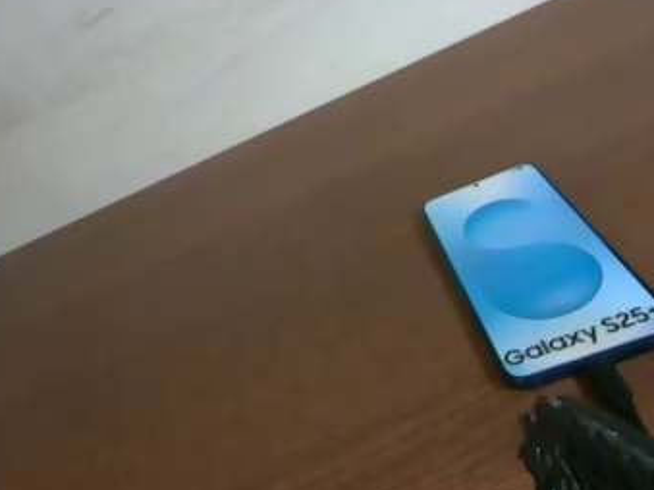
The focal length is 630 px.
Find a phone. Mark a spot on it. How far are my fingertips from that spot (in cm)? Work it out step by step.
Where the fingertips would meet: pixel (248, 423), depth ≈ 9.5 cm
Phone: pixel (572, 315), depth ≈ 29.2 cm
Forward = object depth - fingertip depth = 29.2 - 9.5 = 19.7 cm
Right of the fingertips ≈ 15.0 cm
Down from the fingertips ≈ 1.9 cm
Distance = sqrt(forward^2 + right^2 + down^2) = sqrt(19.7^2 + 15.0^2 + 1.9^2) = 24.8 cm
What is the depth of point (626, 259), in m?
0.317
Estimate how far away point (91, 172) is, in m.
0.633
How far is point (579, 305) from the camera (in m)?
0.295
